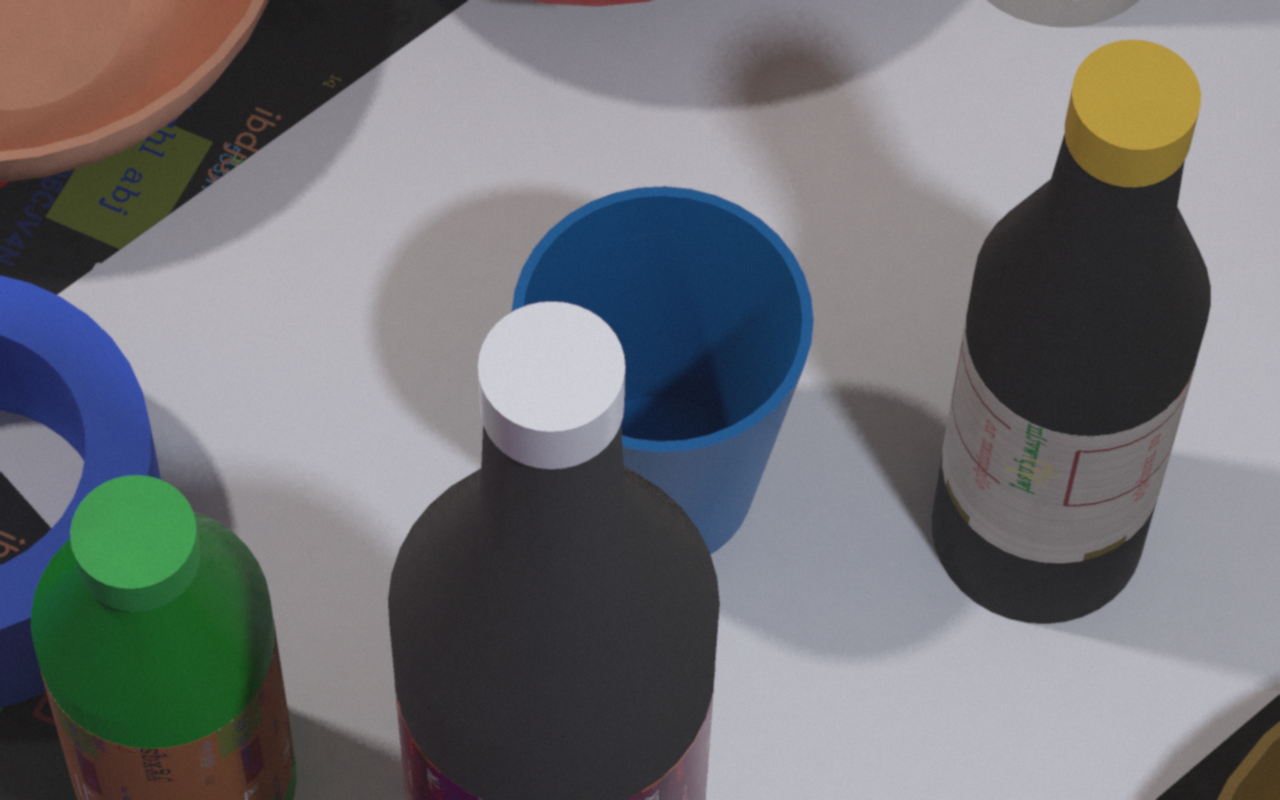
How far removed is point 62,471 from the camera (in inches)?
46.14

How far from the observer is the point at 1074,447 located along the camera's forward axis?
41.65 inches

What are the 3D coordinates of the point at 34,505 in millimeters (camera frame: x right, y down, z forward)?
(-170, 30, 1167)

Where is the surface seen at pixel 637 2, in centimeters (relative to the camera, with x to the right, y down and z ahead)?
(-0.1, -11.5, 120.0)

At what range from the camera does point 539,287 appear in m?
1.10

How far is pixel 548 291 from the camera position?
1.11 m

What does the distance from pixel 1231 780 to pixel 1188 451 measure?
149 millimetres

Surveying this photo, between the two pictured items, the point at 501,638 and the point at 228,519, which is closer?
the point at 501,638

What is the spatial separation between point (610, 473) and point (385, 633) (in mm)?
287

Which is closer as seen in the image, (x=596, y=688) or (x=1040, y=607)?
(x=596, y=688)

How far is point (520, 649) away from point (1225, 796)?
0.23 m

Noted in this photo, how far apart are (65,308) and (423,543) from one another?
9.41 inches

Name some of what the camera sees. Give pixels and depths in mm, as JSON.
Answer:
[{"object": "bottle", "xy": [162, 654], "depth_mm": 1009}]

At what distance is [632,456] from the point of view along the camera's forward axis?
1075 millimetres

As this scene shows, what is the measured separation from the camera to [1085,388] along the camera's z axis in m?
1.03

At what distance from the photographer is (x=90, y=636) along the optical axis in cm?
100.9

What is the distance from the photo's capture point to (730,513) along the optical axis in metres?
1.14

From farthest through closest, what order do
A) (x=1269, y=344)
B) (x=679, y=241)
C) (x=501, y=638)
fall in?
(x=1269, y=344), (x=679, y=241), (x=501, y=638)
